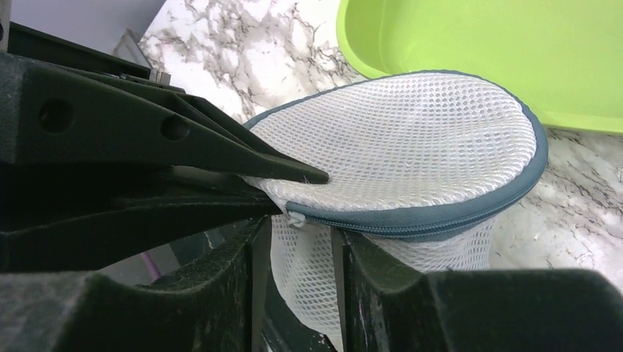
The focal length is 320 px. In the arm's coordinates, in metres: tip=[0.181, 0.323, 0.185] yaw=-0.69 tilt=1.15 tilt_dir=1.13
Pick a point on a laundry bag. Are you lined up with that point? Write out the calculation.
Laundry bag: at (425, 141)
Spot straight below the gripper: (394, 230)
Offset right in the image ≈ 0.053 m
Offset up in the image ≈ 0.040 m
Image right, in the arm's axes = (cos(yaw), sin(yaw)) = (cos(-0.69), sin(-0.69)) = (0.771, -0.637)
Image up, in the arm's axes = (-sin(yaw), cos(yaw)) = (0.637, 0.771)
Move = offset right * image right + offset up * image up = 0.053 * (0.771, -0.637) + 0.040 * (0.637, 0.771) = (0.066, -0.003) m
New position = tip + move = (0.181, 0.323) + (0.066, -0.003) = (0.247, 0.320) m
Distance to move = sqrt(0.066^2 + (-0.003)^2) = 0.066 m
Lined up (within 0.02 m)? 0.066 >= 0.02, so no
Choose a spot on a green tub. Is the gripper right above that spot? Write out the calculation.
Green tub: at (541, 45)
Spot straight below the gripper: (394, 230)
Offset right in the image ≈ 0.133 m
Offset up in the image ≈ 0.145 m
Image right, in the arm's axes = (cos(yaw), sin(yaw)) = (cos(-0.69), sin(-0.69)) = (0.771, -0.637)
Image up, in the arm's axes = (-sin(yaw), cos(yaw)) = (0.637, 0.771)
Move = offset right * image right + offset up * image up = 0.133 * (0.771, -0.637) + 0.145 * (0.637, 0.771) = (0.195, 0.027) m
New position = tip + move = (0.181, 0.323) + (0.195, 0.027) = (0.376, 0.350) m
Distance to move = sqrt(0.195^2 + 0.027^2) = 0.197 m
Lined up (within 0.02 m)? 0.197 >= 0.02, so no
